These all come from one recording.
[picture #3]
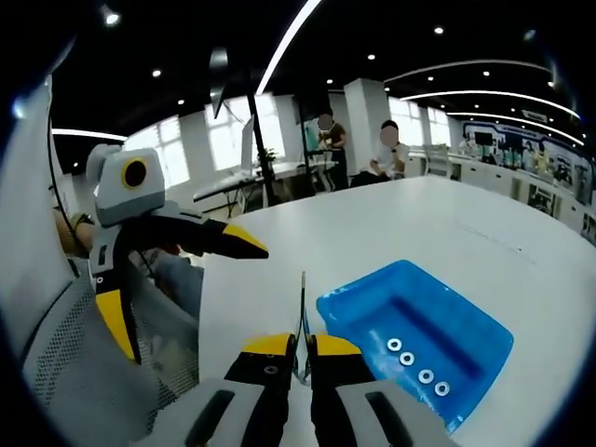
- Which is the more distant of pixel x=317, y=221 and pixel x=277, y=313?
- Pixel x=317, y=221.
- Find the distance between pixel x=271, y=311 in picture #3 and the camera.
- Roughly 24.5 cm.
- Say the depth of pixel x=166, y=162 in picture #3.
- Roughly 331.8 cm.
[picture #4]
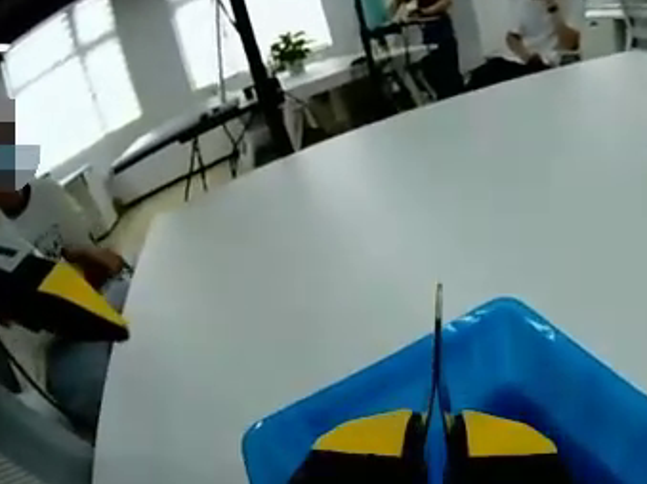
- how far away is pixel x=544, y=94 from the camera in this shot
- Roughly 56.3 cm.
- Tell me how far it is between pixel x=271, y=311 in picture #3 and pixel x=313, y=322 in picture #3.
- Roughly 6.0 cm.
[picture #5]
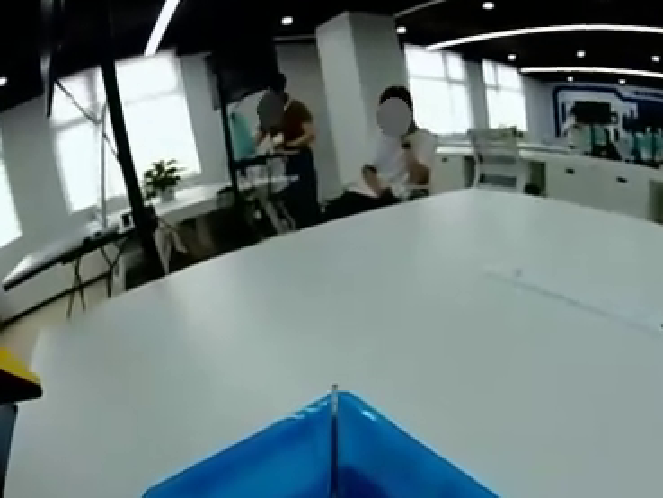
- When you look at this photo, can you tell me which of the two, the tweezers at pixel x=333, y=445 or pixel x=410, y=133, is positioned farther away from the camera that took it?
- Pixel x=410, y=133.
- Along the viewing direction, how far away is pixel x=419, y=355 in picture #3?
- Roughly 14.3 cm.
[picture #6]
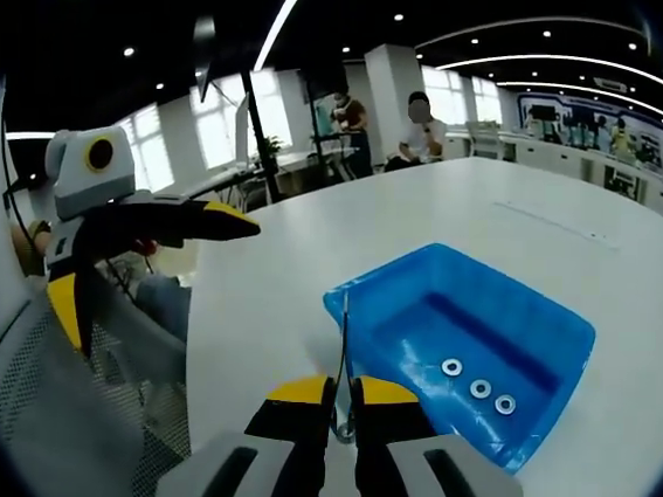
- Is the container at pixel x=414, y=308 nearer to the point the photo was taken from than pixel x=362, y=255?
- Yes.
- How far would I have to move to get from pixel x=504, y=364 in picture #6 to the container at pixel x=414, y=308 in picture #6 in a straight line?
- Roughly 9.9 cm.
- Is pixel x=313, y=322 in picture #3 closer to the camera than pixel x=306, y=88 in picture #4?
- Yes.
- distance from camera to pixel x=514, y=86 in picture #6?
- Roughly 428.2 cm.
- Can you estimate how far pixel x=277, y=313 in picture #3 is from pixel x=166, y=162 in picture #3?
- Roughly 456.2 cm.
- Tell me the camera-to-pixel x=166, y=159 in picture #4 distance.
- Roughly 411.4 cm.
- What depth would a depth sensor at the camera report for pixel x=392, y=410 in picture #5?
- Roughly 24.3 cm.
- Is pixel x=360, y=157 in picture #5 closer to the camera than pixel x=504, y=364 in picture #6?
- No.
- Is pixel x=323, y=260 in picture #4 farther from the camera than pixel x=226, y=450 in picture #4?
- Yes.
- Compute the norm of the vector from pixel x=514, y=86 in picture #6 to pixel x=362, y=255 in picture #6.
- Roughly 781.0 cm.
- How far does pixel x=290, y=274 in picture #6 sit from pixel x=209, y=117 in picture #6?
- Roughly 428.1 cm.
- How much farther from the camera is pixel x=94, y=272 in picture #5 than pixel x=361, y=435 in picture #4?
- 341.8 cm.
